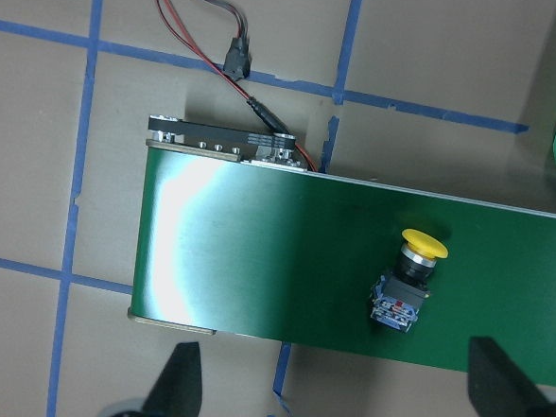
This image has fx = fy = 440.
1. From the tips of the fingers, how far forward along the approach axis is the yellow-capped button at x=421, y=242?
~19.3 cm.
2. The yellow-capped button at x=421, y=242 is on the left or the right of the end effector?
Right.
